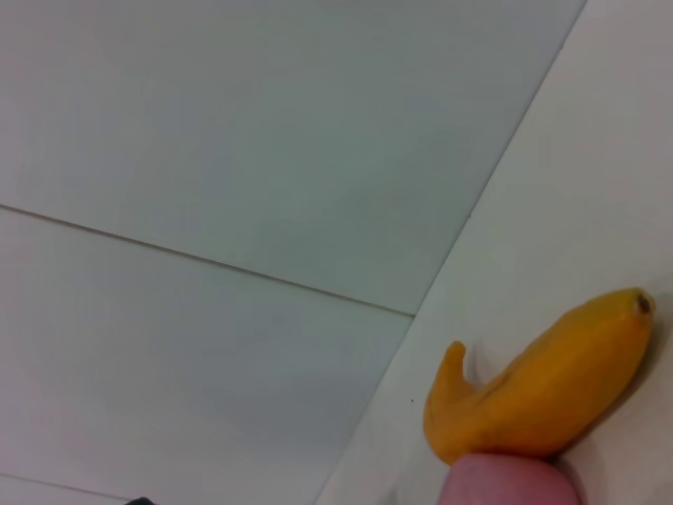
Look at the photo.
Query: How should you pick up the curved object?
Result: Gently, around its thick middle.
Query: i need the depth for the peach @ (511, 482)
Result: 10.5 inches
Query: Distance of pixel (81, 308) from the lens?
Result: 22.2 inches
Query: Quick one: depth of the banana @ (547, 379)?
Result: 10.3 inches
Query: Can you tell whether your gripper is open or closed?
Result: No, my gripper's fingers can't be made out clearly enough in this view to tell.
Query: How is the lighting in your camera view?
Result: Rather dim and flat, with soft shadows.
